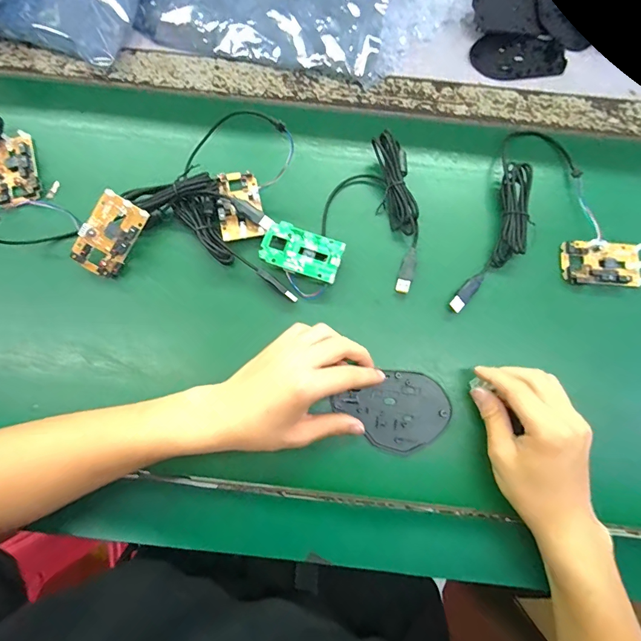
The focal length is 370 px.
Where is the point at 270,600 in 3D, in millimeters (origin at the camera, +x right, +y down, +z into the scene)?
(-48, 266, 353)

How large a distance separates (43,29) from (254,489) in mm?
556

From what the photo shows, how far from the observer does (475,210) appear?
0.398m

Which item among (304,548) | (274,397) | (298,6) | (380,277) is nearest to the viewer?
(274,397)

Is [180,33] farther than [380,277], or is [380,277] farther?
[180,33]

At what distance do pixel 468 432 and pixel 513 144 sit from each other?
32.1 centimetres

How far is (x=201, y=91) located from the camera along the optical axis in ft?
1.401

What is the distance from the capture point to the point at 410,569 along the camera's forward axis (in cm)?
32.3

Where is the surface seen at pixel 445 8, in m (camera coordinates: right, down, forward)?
(0.150, -0.375, 0.447)

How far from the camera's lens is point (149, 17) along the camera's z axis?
17.81 inches

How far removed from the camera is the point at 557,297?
38.3 cm

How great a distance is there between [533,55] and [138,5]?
1.568 ft

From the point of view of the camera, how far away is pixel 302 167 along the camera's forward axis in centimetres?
39.8

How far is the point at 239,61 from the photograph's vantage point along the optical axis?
0.435 meters

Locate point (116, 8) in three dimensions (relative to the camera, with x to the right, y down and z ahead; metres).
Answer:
(-0.235, -0.359, 0.428)

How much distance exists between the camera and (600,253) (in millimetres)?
386

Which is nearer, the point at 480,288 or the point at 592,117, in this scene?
the point at 480,288

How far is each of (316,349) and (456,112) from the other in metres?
0.327

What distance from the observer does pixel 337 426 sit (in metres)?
0.327

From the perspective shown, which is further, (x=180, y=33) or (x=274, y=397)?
(x=180, y=33)

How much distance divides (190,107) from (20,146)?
0.187 metres

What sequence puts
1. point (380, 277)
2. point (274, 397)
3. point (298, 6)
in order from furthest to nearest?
1. point (298, 6)
2. point (380, 277)
3. point (274, 397)

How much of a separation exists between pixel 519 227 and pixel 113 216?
0.407m
